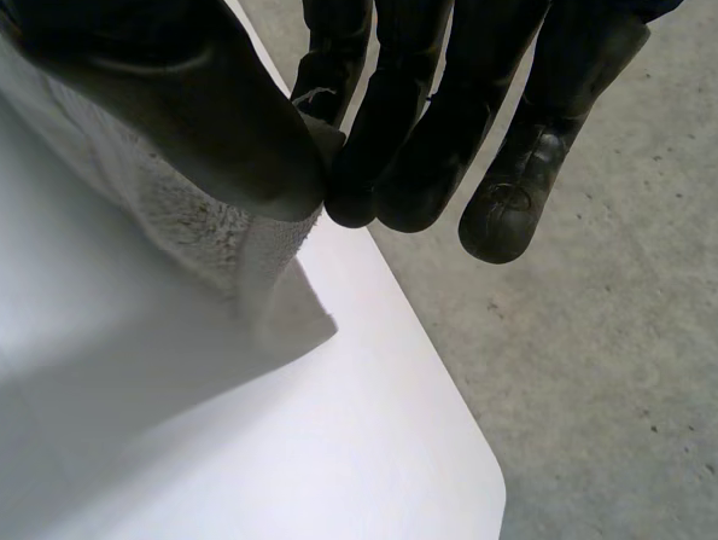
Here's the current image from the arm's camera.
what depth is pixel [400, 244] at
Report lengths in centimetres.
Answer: Roughly 71.8 cm from the viewpoint.
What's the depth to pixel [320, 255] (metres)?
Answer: It's roughly 0.570 m from the lens.
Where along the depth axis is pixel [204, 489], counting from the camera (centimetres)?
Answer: Depth: 28.8 cm.
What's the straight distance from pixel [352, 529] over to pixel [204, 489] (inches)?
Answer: I'd say 5.7 in.
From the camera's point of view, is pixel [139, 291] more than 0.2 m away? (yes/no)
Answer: Yes
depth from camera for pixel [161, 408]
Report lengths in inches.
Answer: It's 11.5 in away.
